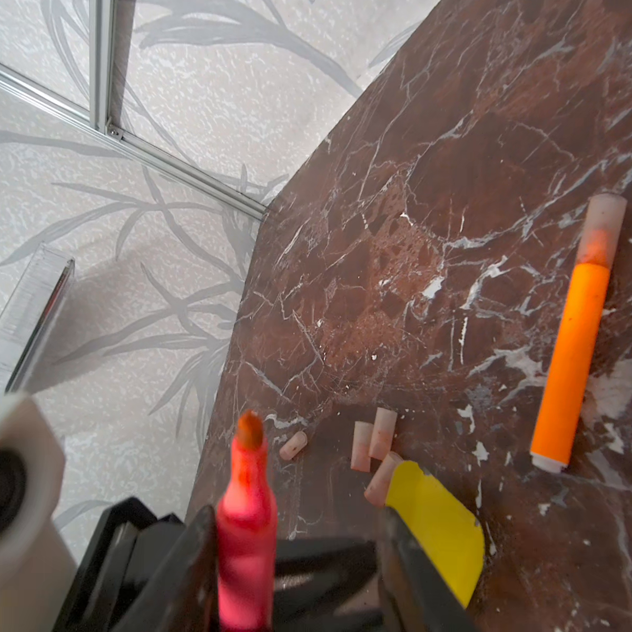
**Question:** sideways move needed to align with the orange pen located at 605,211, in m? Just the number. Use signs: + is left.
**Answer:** -0.163

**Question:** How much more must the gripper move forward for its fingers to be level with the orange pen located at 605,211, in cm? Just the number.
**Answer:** 12.2

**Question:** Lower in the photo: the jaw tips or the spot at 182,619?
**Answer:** the spot at 182,619

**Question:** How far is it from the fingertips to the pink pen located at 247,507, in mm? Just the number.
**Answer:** 19

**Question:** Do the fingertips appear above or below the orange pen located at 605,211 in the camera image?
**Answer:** below

